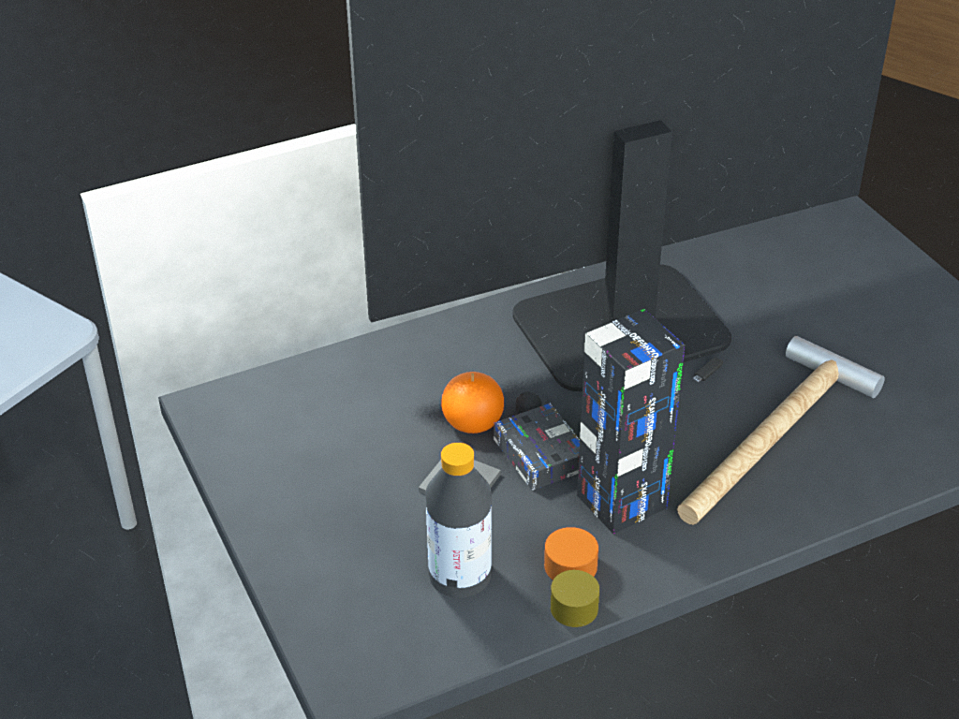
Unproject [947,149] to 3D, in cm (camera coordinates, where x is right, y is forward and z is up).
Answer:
(115.9, 372.7, 52.1)

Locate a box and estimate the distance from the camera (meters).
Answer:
[628, 418], 1.419 meters

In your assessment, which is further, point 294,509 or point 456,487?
point 294,509

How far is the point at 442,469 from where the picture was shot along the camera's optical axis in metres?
1.384

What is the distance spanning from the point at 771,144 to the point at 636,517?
458mm

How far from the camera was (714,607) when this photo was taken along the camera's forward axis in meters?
2.623

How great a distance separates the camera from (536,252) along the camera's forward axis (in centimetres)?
163.4

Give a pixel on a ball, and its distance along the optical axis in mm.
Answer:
(527, 402), 1630 mm

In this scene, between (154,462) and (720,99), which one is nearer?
(720,99)

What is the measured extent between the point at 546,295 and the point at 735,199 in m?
0.252

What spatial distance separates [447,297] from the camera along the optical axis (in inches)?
63.92

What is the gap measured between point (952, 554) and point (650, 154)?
1.436 meters

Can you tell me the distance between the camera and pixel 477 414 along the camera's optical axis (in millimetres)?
1591

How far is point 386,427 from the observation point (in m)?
1.639

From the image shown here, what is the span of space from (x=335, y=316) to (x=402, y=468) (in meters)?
0.413

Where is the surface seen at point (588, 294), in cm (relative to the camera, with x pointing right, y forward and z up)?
(13.0, 179.8, 7.8)

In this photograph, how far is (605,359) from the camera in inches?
55.13

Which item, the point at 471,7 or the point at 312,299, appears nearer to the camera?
the point at 471,7

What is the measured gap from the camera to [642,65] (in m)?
1.535
